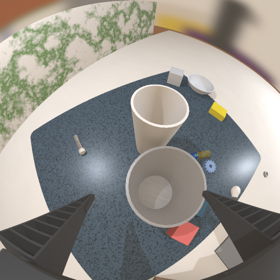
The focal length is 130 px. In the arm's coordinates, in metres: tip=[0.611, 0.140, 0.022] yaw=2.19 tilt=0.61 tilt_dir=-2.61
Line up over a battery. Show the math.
Battery: at (201, 154)
Going straight down, the gripper lands at: (142, 200)
Gap right in the image ~ 0.112 m
Gap up in the image ~ 0.075 m
Image right, in the arm's axes = (cos(yaw), sin(yaw)) = (cos(2.19), sin(2.19)) = (-0.580, 0.814)
Image up, in the arm's axes = (-sin(yaw), cos(yaw)) = (-0.814, -0.580)
Move = gap right * image right + gap up * image up = 0.112 * (-0.580, 0.814) + 0.075 * (-0.814, -0.580) = (-0.126, 0.048) m
Goal = tip + move = (0.611, 0.140) + (-0.126, 0.048) = (0.485, 0.188) m
Distance to move = sqrt((-0.126)**2 + 0.048**2) = 0.135 m
Already lined up (within 0.02 m)? 0.135 >= 0.02, so no
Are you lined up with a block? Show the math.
Block: at (183, 232)
Going straight down, the gripper lands at: (142, 200)
Gap right in the image ~ 0.055 m
Gap up in the image ~ -0.055 m
Image right, in the arm's axes = (cos(yaw), sin(yaw)) = (cos(2.19), sin(2.19)) = (-0.580, 0.814)
Image up, in the arm's axes = (-sin(yaw), cos(yaw)) = (-0.814, -0.580)
Move = gap right * image right + gap up * image up = 0.055 * (-0.580, 0.814) + (-0.055) * (-0.814, -0.580) = (0.013, 0.077) m
Goal = tip + move = (0.611, 0.140) + (0.013, 0.077) = (0.624, 0.217) m
Distance to move = sqrt(0.013**2 + 0.077**2) = 0.078 m
Lined up (within 0.02 m)? 0.078 >= 0.02, so no
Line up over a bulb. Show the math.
Bulb: at (235, 192)
Going straight down, the gripper lands at: (142, 200)
Gap right in the image ~ 0.179 m
Gap up in the image ~ -0.009 m (as if seen from straight overhead; perspective puts the point's pixel above the landing spot)
Image right, in the arm's axes = (cos(yaw), sin(yaw)) = (cos(2.19), sin(2.19)) = (-0.580, 0.814)
Image up, in the arm's axes = (-sin(yaw), cos(yaw)) = (-0.814, -0.580)
Move = gap right * image right + gap up * image up = 0.179 * (-0.580, 0.814) + (-0.009) * (-0.814, -0.580) = (-0.096, 0.151) m
Goal = tip + move = (0.611, 0.140) + (-0.096, 0.151) = (0.515, 0.291) m
Distance to move = sqrt((-0.096)**2 + 0.151**2) = 0.179 m
Already lined up (within 0.02 m)? 0.179 >= 0.02, so no
